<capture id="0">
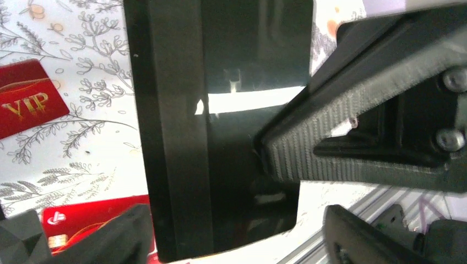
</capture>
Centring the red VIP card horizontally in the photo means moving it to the right.
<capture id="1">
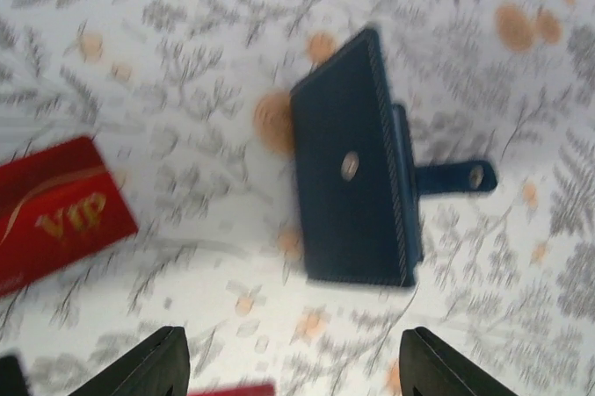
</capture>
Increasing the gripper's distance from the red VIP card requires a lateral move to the right.
